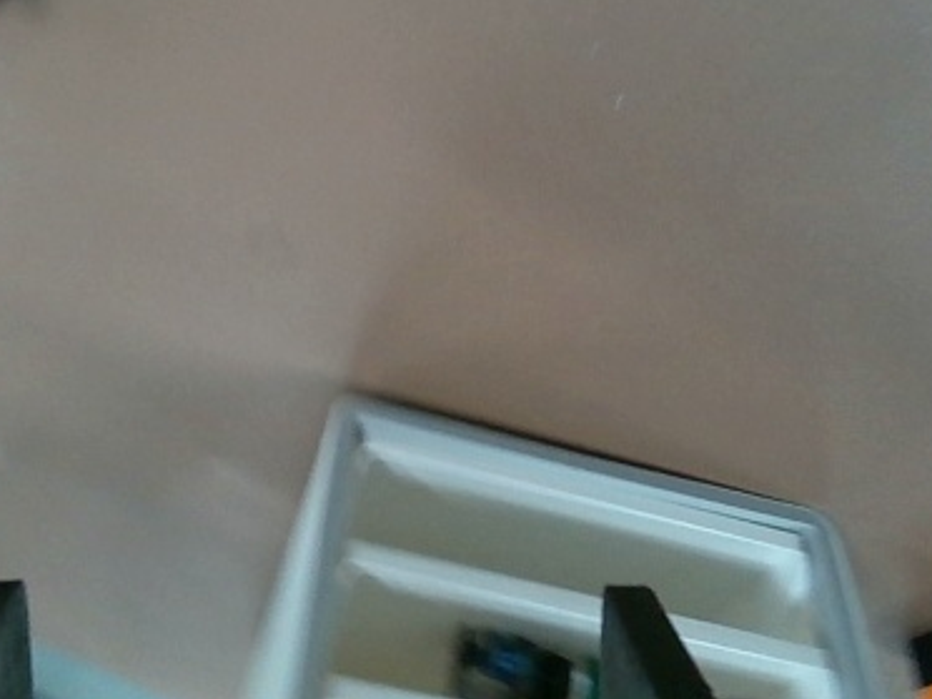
* **hand lateral shift for the drawer fronts at (569, 595):** Right by 10.5 cm
